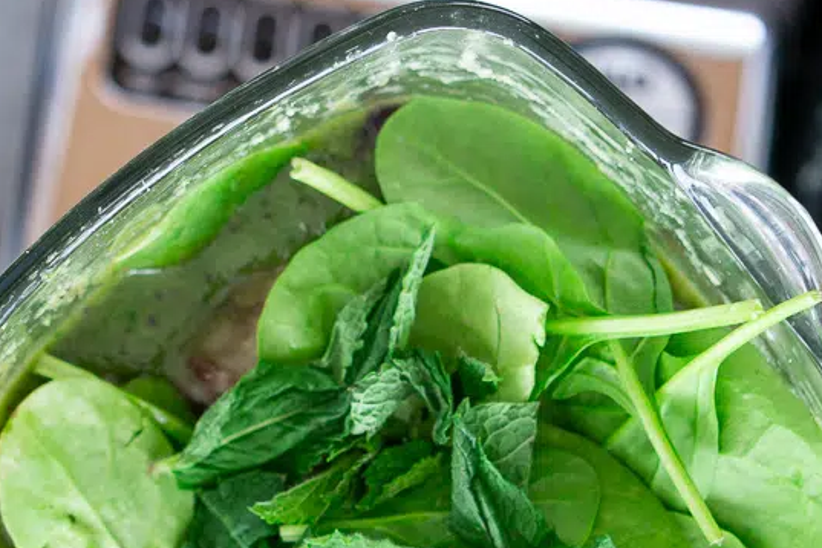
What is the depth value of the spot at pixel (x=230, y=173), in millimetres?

298 millimetres

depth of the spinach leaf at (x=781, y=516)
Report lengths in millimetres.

295 millimetres

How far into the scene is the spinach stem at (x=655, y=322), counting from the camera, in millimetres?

279 millimetres

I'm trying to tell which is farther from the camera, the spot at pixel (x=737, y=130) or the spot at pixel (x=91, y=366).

the spot at pixel (x=737, y=130)

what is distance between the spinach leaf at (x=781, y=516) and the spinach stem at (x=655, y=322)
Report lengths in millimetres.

39 millimetres

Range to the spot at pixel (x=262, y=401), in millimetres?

289 millimetres

